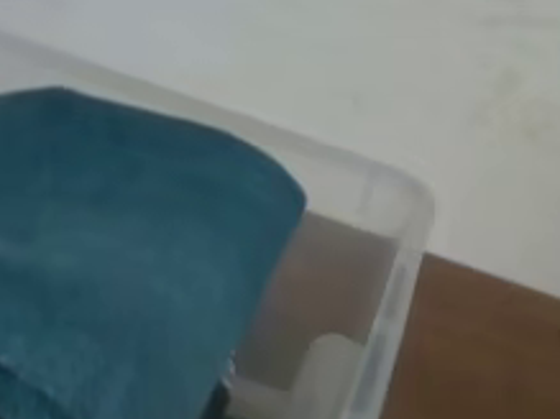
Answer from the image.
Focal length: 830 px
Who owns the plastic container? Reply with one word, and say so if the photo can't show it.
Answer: Unknown
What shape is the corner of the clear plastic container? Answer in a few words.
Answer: Rounded
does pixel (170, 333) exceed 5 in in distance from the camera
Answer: yes
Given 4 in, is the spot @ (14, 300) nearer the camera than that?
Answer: no
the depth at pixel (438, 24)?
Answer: 22.9 in
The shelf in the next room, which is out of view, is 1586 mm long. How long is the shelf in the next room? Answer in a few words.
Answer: 1586 mm
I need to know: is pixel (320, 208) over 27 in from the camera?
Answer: no
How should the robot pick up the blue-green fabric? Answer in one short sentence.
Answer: Pinch a loose fold gently and lift it straight up so it doesn't snag on the container's rim.
